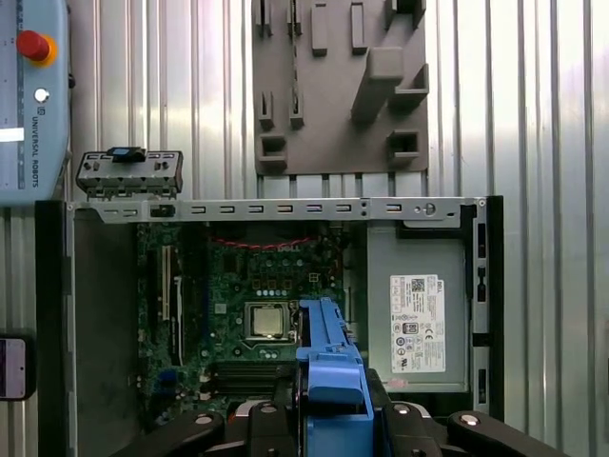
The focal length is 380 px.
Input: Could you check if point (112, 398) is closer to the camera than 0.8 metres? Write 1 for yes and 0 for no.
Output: 1
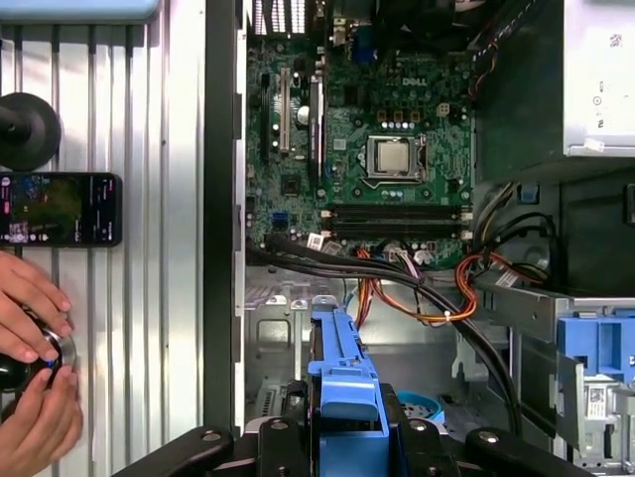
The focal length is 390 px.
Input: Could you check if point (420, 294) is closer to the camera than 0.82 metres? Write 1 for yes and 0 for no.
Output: 1
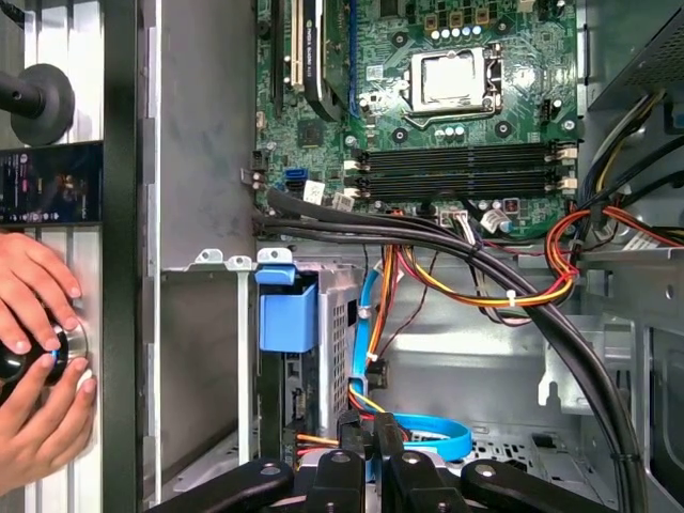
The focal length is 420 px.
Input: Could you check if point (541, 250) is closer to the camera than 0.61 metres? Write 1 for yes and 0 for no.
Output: 1
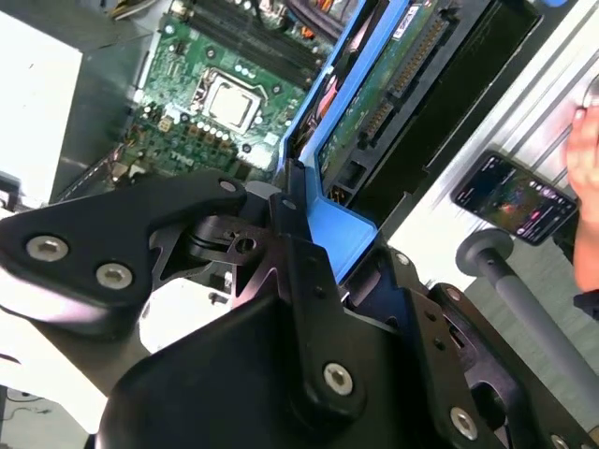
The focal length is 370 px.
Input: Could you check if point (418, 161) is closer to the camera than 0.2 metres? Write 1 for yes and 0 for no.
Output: 1
